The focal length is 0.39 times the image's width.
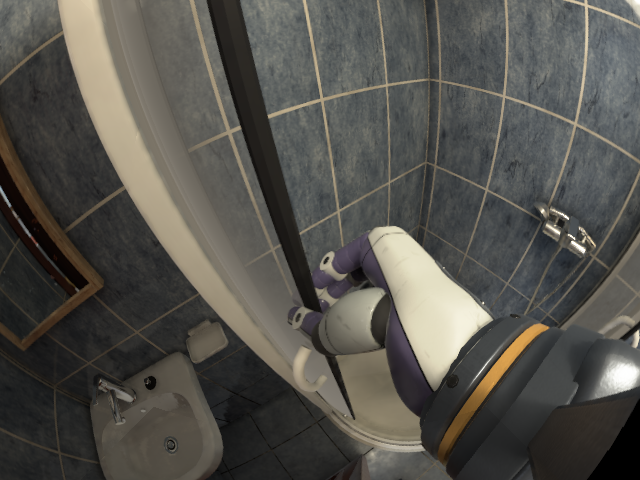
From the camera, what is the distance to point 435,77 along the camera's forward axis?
0.644 m

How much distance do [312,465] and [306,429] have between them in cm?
22.0

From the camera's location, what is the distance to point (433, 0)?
0.447 meters

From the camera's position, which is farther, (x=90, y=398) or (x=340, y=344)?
(x=90, y=398)

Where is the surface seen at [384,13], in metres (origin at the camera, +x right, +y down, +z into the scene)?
(0.173, -0.609, 0.448)

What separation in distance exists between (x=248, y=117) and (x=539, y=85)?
77.5 centimetres

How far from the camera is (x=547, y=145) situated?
449 millimetres

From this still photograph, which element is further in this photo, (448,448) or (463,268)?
(463,268)

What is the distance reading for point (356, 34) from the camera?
0.453 meters

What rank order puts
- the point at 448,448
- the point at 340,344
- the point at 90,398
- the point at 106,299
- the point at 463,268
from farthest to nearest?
1. the point at 463,268
2. the point at 90,398
3. the point at 106,299
4. the point at 340,344
5. the point at 448,448

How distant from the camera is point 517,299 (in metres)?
0.776

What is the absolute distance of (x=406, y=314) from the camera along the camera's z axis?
0.261 feet

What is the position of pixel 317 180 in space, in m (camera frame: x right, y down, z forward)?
(-0.007, -0.156, 0.635)

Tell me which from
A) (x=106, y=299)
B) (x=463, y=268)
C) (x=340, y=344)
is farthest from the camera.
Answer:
(x=463, y=268)

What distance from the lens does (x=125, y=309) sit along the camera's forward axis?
465mm

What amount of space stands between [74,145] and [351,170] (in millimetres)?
678

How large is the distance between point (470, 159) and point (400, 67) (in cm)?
39.3

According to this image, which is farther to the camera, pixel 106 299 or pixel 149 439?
pixel 149 439

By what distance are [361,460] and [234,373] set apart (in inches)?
24.07

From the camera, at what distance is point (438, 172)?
0.874 meters

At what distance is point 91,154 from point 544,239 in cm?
120.5

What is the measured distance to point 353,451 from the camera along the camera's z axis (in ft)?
3.111

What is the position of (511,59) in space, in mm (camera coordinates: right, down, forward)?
(526, -496, 399)
